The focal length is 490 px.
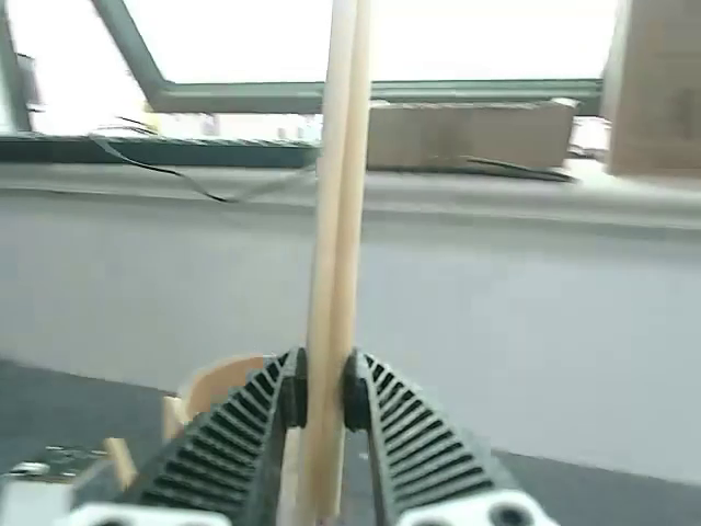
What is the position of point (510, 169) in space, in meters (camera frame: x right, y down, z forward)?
(0.124, -0.079, 0.416)

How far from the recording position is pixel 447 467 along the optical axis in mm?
88

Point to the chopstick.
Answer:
[334, 185]

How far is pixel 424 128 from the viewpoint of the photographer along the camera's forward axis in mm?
425

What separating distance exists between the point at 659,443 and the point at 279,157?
0.436m

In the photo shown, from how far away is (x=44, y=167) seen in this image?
1.804 ft

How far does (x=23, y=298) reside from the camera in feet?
2.096

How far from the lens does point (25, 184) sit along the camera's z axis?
56.6 cm

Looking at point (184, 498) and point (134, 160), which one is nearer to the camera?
point (184, 498)

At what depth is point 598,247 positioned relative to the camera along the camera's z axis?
0.412 meters

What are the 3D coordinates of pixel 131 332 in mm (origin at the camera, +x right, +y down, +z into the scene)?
(-281, 84, 601)

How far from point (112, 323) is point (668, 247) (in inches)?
23.49

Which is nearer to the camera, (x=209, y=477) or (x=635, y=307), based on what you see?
(x=209, y=477)

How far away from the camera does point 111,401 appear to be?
56.1cm

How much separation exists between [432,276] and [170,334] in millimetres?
325

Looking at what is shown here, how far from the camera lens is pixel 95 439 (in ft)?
1.636

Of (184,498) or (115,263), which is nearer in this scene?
(184,498)

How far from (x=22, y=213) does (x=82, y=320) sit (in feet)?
0.478
